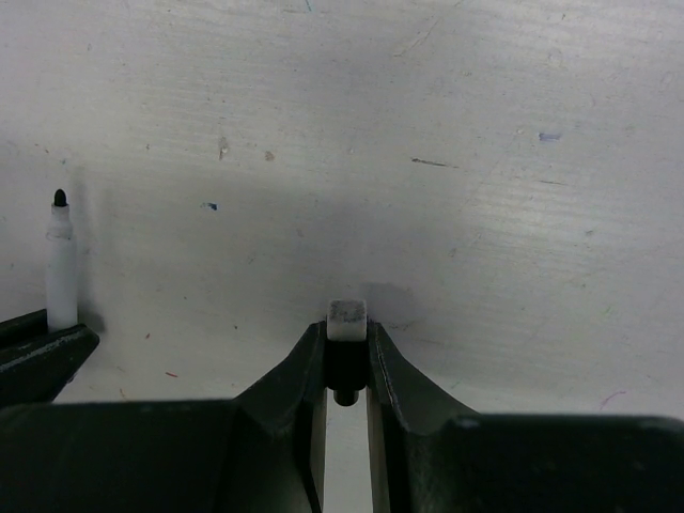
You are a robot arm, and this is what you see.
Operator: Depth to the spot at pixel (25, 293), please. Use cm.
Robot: ~17.1 cm
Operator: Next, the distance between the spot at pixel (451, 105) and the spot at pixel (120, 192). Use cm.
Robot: ~11.1 cm
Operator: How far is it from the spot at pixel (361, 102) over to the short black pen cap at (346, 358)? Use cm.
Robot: ~7.3 cm
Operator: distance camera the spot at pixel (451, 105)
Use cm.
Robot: ~11.3 cm
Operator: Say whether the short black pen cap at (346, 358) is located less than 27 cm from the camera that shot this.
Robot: yes
